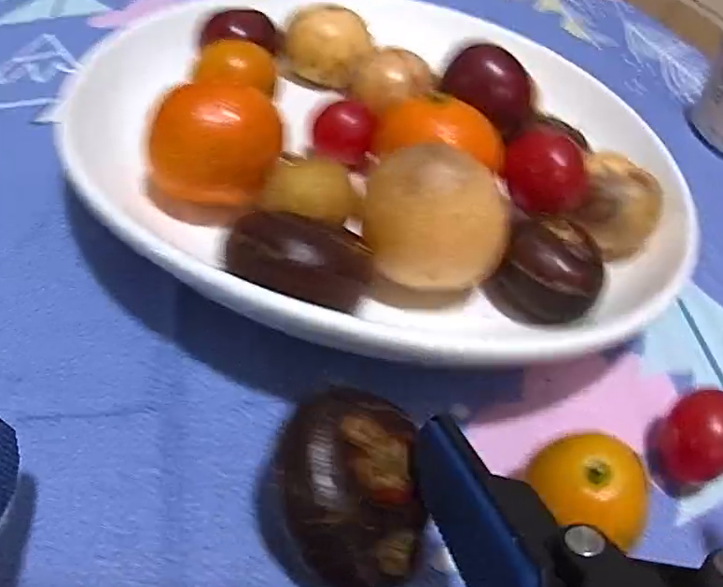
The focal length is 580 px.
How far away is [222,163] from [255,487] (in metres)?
0.10

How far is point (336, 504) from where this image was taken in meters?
0.11

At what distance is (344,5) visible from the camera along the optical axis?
0.970 feet

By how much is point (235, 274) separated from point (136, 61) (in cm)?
14.4

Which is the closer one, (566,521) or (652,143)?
(566,521)

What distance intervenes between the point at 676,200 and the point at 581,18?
1.083ft

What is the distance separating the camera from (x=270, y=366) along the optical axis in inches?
6.40

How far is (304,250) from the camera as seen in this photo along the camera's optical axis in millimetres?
138

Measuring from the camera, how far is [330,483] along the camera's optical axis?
0.11m

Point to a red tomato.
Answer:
[702, 434]

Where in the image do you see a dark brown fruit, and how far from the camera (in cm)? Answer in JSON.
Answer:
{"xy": [347, 504], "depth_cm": 11.2}

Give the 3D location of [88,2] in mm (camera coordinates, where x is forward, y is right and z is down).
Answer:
(327, -179, -204)

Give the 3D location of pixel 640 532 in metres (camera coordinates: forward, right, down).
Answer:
(0.121, 0.072, 0.057)

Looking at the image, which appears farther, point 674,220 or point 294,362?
point 674,220

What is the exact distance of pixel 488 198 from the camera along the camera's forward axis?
15.4 cm

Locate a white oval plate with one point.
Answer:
(123,210)

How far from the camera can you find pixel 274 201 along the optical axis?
0.571 ft

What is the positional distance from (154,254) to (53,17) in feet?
0.95

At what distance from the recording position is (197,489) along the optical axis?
0.13 metres
